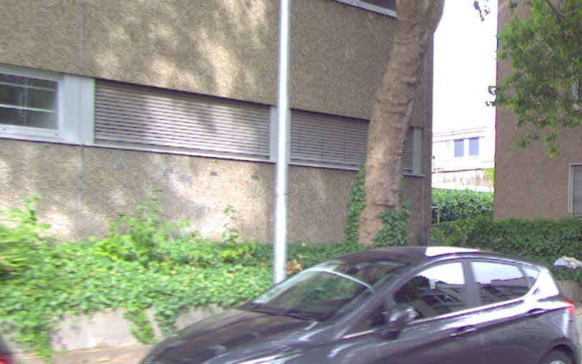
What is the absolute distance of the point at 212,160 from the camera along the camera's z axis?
14.8 meters

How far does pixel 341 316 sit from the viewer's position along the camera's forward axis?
188 inches

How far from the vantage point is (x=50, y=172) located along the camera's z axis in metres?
13.1

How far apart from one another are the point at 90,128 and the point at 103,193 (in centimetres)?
117

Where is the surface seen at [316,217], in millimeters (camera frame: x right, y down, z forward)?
(604, 781, 16149)

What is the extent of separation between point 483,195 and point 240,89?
2249 centimetres

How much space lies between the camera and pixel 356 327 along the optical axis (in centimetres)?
469

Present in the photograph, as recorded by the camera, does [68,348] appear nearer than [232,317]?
No

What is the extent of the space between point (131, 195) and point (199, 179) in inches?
56.2

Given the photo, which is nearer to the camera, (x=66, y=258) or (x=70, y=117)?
(x=66, y=258)

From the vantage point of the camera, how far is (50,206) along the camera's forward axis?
13020 mm

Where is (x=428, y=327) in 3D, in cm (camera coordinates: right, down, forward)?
(99, 101, 497)

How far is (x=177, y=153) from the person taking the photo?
14416 mm

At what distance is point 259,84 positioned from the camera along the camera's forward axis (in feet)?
50.9

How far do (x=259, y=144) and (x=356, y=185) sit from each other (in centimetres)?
419

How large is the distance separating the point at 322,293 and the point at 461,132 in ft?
234

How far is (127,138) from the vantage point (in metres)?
14.1

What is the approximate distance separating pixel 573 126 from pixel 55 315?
16778 millimetres

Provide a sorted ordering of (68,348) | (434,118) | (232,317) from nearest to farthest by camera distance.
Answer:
(232,317)
(68,348)
(434,118)

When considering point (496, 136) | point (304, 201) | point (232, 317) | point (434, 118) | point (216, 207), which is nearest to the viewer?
point (232, 317)

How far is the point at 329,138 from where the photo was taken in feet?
54.6

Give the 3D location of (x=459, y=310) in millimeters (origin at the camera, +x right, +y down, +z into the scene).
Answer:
(1286, 944, 5247)

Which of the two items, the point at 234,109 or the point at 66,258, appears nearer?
the point at 66,258
